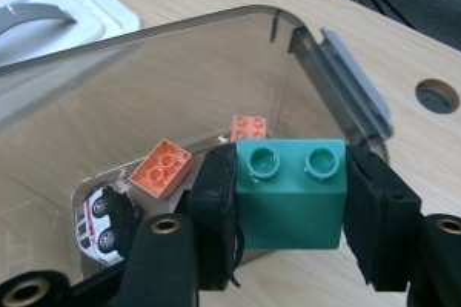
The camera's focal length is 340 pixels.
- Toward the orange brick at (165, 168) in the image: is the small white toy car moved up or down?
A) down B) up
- B)
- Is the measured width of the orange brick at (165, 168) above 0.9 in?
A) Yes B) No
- A)
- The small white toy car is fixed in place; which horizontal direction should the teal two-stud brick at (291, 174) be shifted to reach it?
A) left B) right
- A)
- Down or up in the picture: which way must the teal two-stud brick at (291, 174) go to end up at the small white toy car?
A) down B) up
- A)
